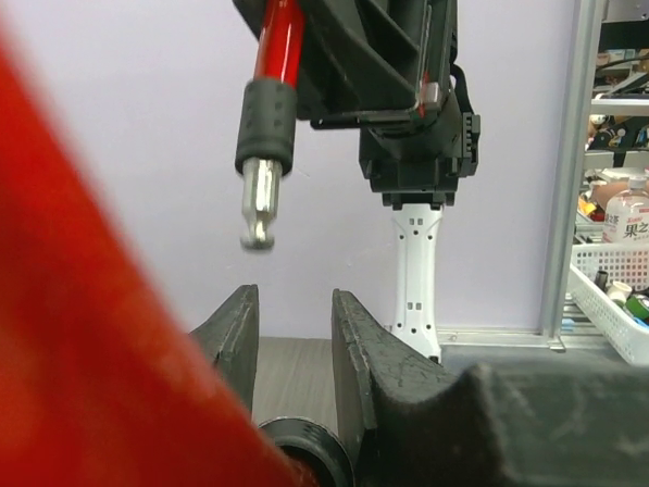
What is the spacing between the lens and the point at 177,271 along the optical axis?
932 millimetres

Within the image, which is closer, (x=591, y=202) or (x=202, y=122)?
(x=202, y=122)

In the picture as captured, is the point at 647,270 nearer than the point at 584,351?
No

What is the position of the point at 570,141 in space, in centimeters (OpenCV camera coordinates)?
(37.7, -15.7, 73.7)

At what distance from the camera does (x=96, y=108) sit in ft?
2.741

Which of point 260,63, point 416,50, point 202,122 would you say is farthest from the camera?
point 202,122

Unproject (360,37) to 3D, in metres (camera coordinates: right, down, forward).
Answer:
(0.012, -0.071, 0.162)

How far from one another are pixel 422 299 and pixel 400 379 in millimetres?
503

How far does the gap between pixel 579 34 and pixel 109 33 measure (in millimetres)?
746

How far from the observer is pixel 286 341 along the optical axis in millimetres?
897

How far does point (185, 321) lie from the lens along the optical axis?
3.181ft

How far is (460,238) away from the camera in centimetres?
82.9

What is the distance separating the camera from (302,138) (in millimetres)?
802

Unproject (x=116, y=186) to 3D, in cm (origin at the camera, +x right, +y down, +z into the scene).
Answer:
(-40.2, -11.0, 88.7)

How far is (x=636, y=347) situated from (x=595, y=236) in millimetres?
429

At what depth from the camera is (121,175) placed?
0.878 m

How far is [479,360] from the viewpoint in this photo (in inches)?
31.94

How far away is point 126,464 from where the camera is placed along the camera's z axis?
4.5 cm

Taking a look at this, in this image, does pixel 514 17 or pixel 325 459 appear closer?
pixel 325 459

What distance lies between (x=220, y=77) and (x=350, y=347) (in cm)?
77.6

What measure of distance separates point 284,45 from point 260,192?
0.048 metres

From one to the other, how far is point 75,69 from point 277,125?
857 mm

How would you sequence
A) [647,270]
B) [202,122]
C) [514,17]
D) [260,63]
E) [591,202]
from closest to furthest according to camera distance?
1. [260,63]
2. [514,17]
3. [202,122]
4. [647,270]
5. [591,202]
